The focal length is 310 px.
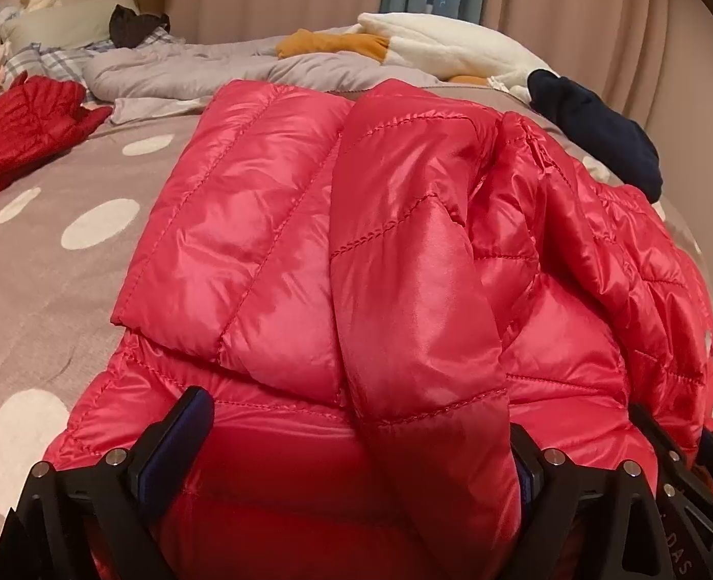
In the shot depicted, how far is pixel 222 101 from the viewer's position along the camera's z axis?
136mm

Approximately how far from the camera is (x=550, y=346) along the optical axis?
0.340ft

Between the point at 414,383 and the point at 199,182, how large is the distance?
11.1cm

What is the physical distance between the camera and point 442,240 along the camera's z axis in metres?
0.07

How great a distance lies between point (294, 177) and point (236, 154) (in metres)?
0.03

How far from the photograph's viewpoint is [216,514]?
0.233 ft

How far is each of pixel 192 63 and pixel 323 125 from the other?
712 millimetres

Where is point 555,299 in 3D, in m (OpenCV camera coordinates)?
(0.083, 0.003, 0.112)

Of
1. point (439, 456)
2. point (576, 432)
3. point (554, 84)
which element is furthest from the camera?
point (554, 84)

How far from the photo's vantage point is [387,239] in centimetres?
8.2

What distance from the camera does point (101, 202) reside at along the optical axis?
0.19 m

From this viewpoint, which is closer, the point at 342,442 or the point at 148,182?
the point at 342,442

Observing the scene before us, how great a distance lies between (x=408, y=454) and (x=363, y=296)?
4.2 centimetres

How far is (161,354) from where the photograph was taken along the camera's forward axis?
10.0 centimetres

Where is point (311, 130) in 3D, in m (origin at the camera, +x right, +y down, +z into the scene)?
(-0.019, -0.070, 0.125)

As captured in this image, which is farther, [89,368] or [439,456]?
[89,368]

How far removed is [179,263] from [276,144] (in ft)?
0.20

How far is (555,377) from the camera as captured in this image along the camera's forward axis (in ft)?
0.33

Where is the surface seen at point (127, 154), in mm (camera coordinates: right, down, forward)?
(-252, -156, 259)

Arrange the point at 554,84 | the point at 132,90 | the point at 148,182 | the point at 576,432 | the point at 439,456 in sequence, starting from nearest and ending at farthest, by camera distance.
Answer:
the point at 439,456, the point at 576,432, the point at 148,182, the point at 554,84, the point at 132,90

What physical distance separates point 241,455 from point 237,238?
73mm

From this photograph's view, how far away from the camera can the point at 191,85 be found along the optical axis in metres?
0.44

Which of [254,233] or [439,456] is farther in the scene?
[254,233]
